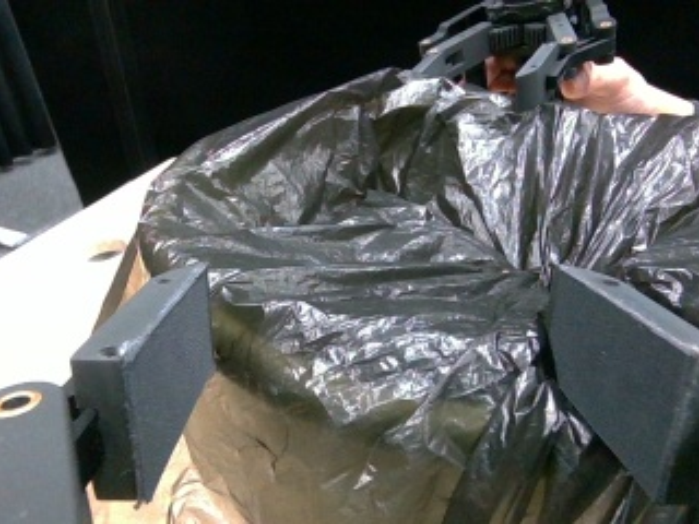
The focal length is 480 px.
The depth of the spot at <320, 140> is 22 centimetres.
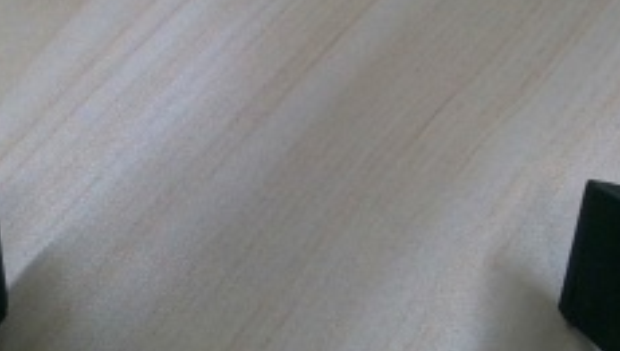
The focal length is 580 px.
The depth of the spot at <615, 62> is 13 centimetres.
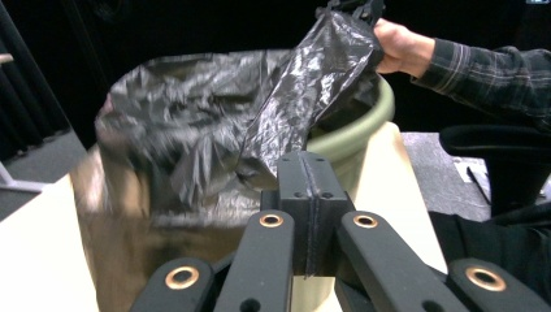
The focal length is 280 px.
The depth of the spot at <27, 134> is 211 centimetres.
